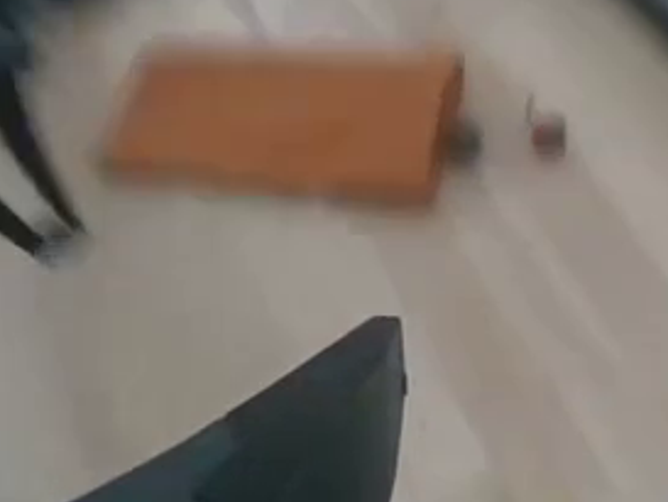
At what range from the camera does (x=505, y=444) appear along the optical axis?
1.305ft

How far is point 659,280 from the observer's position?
1.366 feet

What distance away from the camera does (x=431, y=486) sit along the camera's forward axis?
39.9cm

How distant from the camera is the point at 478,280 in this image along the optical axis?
0.445 m

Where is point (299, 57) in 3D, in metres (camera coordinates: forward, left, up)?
(0.548, 0.021, 0.131)

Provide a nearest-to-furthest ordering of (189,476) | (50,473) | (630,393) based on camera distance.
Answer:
(189,476)
(630,393)
(50,473)

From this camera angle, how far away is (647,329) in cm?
40.5

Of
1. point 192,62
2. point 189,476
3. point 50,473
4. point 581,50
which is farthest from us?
point 192,62

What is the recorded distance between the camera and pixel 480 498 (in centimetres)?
38.9

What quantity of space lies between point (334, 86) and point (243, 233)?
0.114 meters

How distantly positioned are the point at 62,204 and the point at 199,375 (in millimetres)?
137

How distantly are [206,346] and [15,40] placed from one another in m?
0.207

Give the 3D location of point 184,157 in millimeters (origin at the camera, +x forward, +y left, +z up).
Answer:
(530, 90, 59)

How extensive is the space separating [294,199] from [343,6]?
16.1cm

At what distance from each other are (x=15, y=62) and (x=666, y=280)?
0.326 metres

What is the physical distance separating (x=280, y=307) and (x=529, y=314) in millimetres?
143

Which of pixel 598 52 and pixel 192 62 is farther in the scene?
pixel 192 62

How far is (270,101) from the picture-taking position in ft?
1.753

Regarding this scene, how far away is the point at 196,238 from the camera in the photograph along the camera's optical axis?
508 mm

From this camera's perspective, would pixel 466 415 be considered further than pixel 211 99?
No

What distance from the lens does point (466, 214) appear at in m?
0.467

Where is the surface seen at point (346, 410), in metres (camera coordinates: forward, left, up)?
(0.080, -0.002, -0.016)

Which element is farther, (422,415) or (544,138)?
(544,138)
